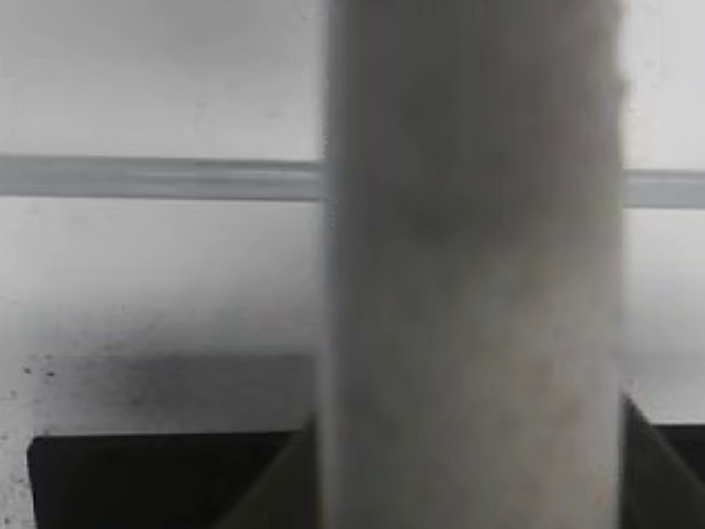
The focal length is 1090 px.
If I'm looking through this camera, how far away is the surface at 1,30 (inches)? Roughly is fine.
8in.

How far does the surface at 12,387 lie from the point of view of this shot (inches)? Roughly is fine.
9in.

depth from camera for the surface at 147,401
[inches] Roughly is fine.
9in.

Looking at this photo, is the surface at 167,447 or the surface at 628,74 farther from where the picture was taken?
The surface at 167,447.

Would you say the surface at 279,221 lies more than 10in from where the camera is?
No.

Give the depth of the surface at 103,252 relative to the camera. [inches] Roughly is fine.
9in.

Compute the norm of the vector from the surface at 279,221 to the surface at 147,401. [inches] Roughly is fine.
2in.

